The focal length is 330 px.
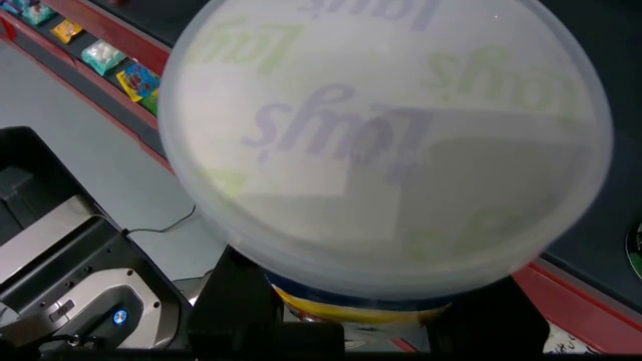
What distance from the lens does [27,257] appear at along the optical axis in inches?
16.32

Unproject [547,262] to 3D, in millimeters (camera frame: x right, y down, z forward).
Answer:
(160, 56, 229)

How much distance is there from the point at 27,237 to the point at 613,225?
0.62 m

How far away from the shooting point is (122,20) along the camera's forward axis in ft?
1.35

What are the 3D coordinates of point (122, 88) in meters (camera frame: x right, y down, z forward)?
(-0.542, -0.259, 0.909)

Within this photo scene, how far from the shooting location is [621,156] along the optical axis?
0.839 feet

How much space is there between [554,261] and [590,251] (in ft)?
0.08

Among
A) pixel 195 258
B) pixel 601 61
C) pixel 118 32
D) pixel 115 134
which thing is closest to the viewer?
pixel 601 61

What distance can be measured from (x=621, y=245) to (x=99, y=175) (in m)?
1.67

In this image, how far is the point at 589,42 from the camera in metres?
0.31

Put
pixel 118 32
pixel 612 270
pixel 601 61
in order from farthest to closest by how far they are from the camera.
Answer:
pixel 118 32, pixel 601 61, pixel 612 270

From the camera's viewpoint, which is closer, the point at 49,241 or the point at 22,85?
the point at 49,241

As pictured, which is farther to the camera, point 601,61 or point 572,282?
point 601,61

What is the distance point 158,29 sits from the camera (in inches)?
15.44

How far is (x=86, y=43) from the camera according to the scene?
1015 millimetres

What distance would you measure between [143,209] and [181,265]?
11.85 inches

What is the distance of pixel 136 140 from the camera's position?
135.6cm

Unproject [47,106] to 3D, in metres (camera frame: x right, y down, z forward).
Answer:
(-1.341, -0.374, 1.626)

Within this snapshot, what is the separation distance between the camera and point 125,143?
1465 mm

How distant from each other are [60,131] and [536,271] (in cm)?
192.9

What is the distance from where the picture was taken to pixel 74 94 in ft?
5.30

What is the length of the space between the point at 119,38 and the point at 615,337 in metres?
0.57

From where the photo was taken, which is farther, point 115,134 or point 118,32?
point 115,134
